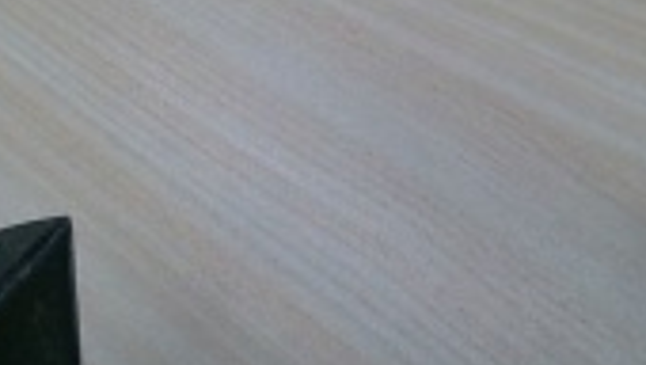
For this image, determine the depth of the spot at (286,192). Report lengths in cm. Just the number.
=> 14.3
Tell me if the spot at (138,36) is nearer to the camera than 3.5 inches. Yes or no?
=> No.
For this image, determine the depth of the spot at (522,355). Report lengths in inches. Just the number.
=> 4.9
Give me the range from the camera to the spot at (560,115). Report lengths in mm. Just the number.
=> 146
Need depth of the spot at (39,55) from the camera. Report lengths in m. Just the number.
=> 0.165
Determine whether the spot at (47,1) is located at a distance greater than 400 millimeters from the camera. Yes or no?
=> No.
